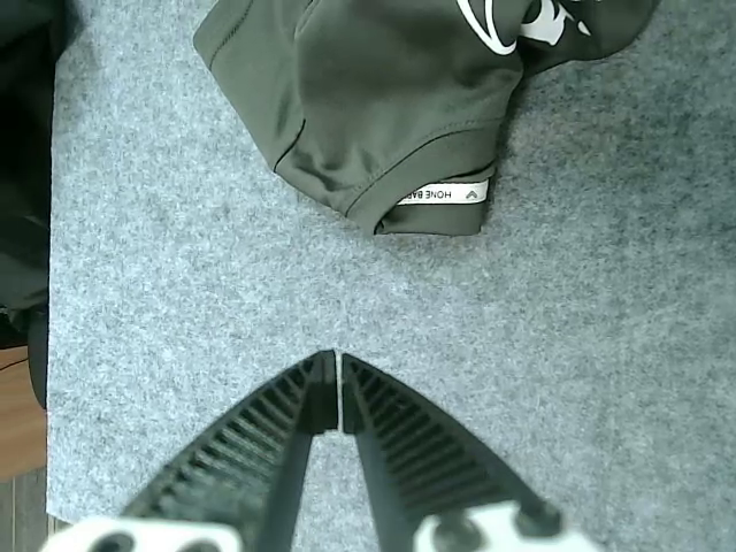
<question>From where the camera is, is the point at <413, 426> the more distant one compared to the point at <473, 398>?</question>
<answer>no</answer>
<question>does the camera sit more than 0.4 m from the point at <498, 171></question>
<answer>no</answer>
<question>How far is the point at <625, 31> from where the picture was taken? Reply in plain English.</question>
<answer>The depth of the point at <625, 31> is 0.241 m.</answer>
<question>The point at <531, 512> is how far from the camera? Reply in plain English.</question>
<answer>Measured from the camera, the point at <531, 512> is 0.078 m away.</answer>
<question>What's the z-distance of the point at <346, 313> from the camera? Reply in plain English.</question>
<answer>In camera coordinates, the point at <346, 313> has a depth of 0.303 m.</answer>
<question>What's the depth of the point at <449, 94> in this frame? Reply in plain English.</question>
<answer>In this image, the depth of the point at <449, 94> is roughly 0.242 m.</answer>
